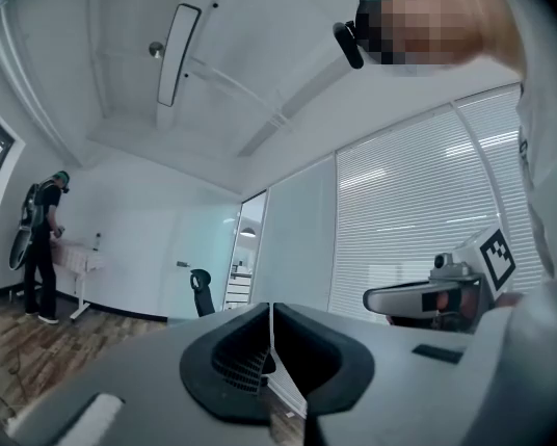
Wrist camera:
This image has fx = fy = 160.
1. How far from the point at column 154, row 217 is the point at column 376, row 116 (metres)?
Around 3.07 metres, point to point.
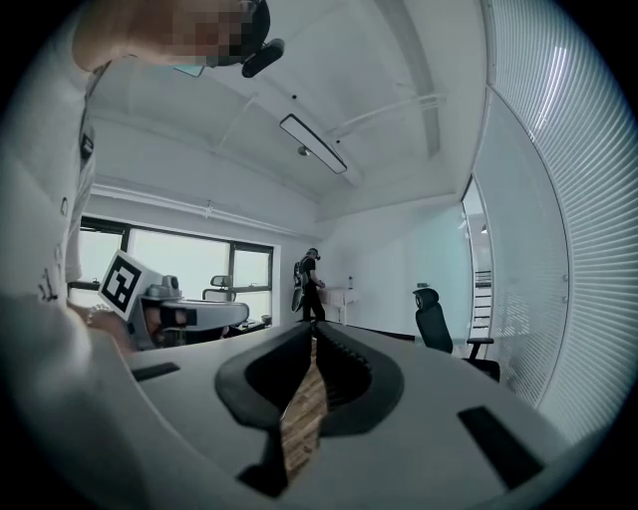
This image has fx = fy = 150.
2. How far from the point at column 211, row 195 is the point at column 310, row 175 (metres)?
Around 2.01 metres, point to point.
